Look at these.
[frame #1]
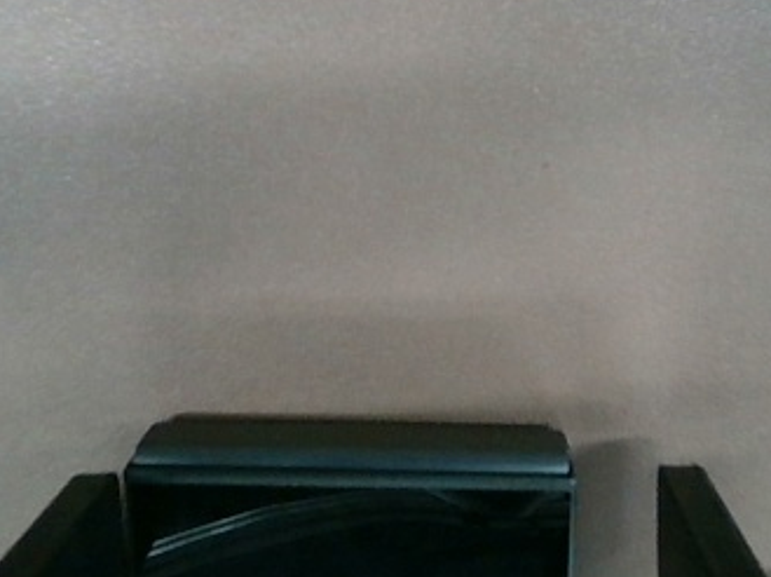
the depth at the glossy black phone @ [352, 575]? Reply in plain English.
0.142 m from the camera.
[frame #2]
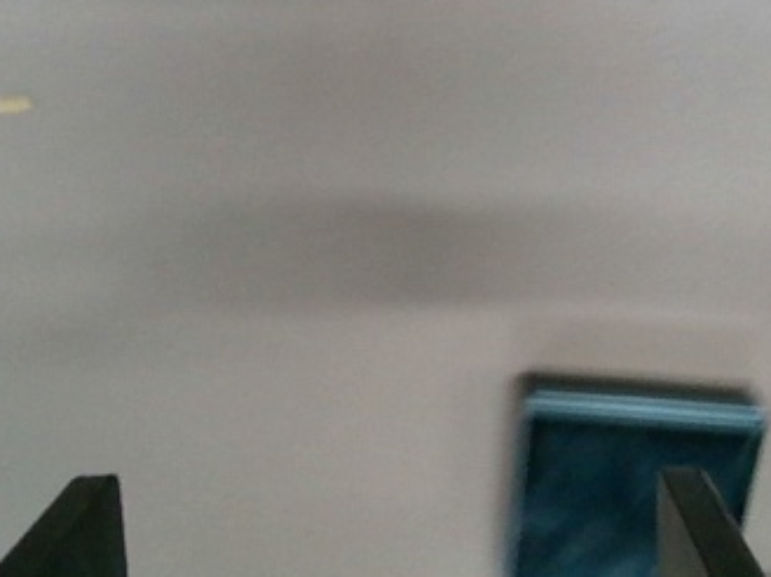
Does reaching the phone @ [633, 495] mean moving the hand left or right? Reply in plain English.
From what I can see, right.
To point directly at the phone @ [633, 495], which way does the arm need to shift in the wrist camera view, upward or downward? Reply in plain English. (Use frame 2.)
Shift down.
